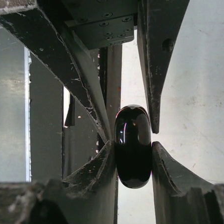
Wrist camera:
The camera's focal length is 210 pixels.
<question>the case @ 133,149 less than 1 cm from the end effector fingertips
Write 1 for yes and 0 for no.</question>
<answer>0</answer>
